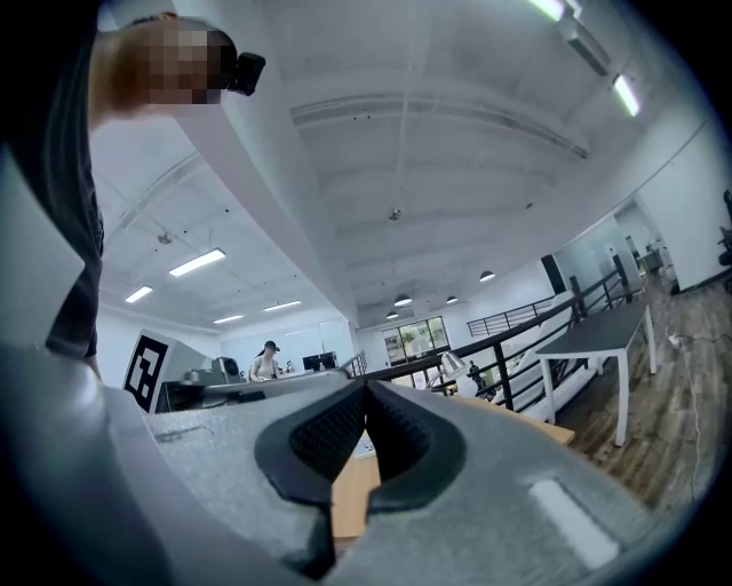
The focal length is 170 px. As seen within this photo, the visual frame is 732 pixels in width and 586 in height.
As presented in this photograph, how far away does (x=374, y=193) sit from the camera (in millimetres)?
2883

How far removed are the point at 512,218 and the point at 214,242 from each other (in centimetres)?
798.9

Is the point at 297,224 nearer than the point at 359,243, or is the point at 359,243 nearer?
the point at 297,224

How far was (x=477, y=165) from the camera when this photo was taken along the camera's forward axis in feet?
8.004

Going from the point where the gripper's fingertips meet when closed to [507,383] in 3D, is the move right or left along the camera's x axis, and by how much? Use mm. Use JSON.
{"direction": "right", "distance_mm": 1212}

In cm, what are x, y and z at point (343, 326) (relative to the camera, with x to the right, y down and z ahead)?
(-84.9, 115.0, 595.8)

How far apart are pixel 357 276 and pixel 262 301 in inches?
147.26

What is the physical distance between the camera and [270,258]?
395.3 cm

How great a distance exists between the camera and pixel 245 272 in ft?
13.892

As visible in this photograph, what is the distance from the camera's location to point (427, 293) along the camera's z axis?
7921 millimetres

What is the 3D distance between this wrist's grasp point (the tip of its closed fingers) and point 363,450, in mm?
900

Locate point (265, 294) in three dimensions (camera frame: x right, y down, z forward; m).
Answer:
(-3.693, 0.023, 5.722)

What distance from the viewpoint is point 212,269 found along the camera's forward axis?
357.1 centimetres

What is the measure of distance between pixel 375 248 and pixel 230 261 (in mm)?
3806

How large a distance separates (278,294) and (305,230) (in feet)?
16.729

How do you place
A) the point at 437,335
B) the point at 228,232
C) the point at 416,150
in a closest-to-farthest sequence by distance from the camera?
the point at 416,150 < the point at 228,232 < the point at 437,335

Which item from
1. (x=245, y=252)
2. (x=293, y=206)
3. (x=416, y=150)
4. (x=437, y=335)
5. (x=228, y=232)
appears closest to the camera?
(x=293, y=206)

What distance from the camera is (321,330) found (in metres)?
5.904

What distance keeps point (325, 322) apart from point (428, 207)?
15.754 feet

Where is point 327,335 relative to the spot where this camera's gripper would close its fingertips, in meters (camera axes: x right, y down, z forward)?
(-1.393, 1.407, 5.729)

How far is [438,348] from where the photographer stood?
743.1 cm

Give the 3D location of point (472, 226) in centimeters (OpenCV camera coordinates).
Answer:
(306.4, -198.6, 439.1)

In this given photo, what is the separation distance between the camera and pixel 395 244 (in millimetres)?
4676

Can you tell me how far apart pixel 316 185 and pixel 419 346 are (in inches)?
286.04

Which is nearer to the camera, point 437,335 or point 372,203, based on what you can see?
point 372,203

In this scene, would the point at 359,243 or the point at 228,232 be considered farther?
the point at 359,243

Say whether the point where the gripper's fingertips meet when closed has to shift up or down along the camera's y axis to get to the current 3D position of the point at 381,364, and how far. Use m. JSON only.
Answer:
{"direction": "down", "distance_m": 3.060}
